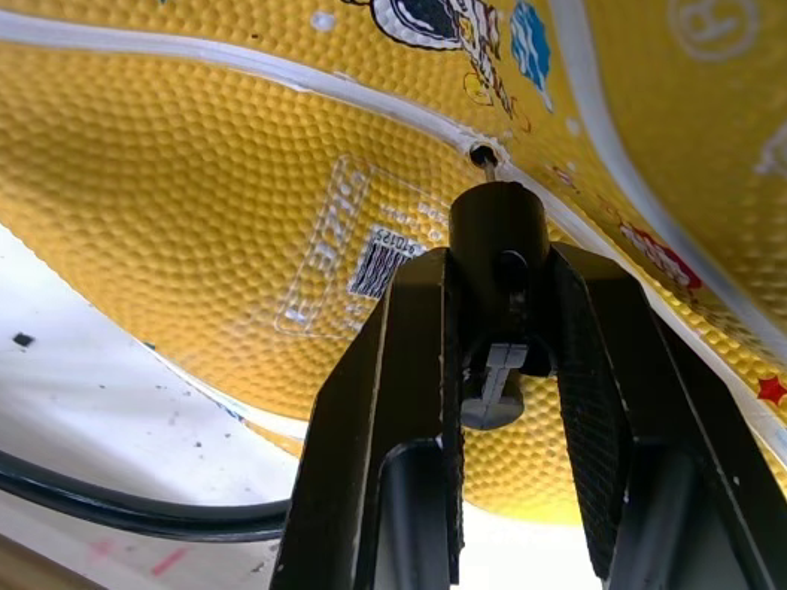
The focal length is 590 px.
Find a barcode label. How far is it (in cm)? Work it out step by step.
Location: (389, 248)
Edge pixels: (374, 299), (400, 234)
Span in pixels = √((400 - 374)² + (299 - 234)²) = 70 px
Actual span ≈ 1.4 cm
Distance from the camera = focal length × actual span / span in pixels = 590 × 1.4 / 70 = 11.8 cm
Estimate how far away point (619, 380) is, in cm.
6.6
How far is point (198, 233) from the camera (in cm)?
10.3
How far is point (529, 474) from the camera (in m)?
0.109
